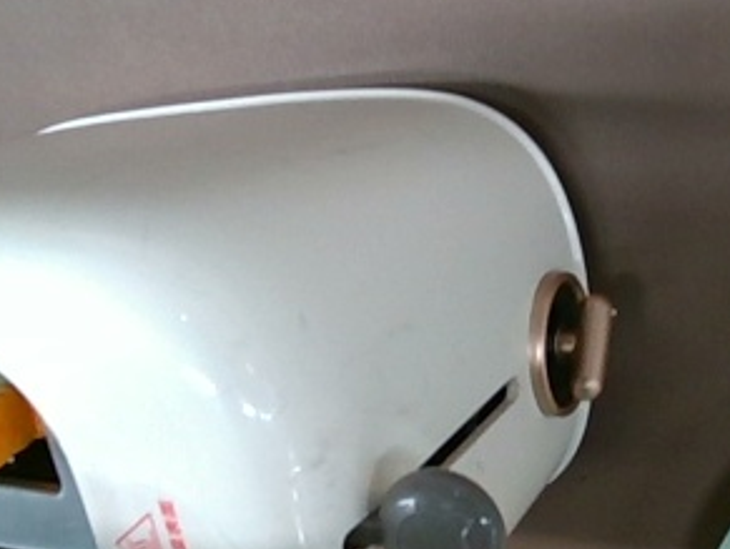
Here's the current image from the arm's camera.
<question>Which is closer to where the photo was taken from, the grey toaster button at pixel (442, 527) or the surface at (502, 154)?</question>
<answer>grey toaster button at pixel (442, 527)</answer>
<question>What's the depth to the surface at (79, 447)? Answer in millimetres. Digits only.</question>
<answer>180</answer>
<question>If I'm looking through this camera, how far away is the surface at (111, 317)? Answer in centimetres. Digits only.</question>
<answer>17.2</answer>
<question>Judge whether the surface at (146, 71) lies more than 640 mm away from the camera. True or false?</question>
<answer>false</answer>
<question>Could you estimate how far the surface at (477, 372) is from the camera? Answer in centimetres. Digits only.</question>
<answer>21.7</answer>
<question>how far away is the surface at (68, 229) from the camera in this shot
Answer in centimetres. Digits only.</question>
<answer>18.4</answer>
